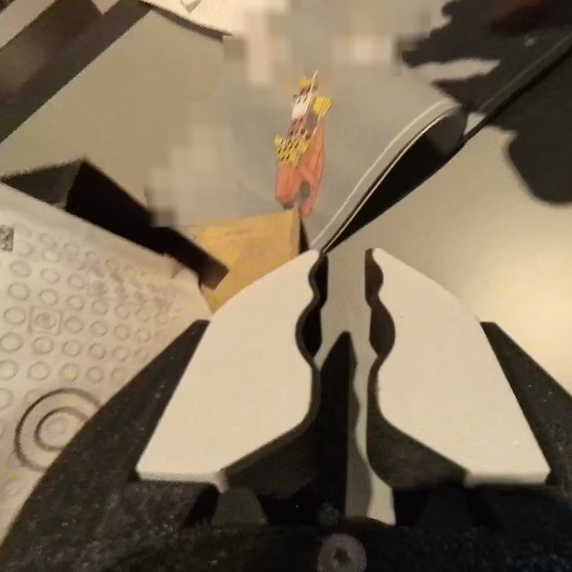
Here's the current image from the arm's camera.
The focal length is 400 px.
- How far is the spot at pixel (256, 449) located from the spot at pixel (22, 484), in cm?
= 10.0
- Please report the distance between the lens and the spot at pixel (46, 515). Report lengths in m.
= 0.063
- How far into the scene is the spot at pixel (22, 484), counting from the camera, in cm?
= 13.1
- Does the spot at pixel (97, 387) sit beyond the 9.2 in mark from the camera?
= no
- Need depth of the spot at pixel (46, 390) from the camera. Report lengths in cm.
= 14.3
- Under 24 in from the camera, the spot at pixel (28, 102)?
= yes
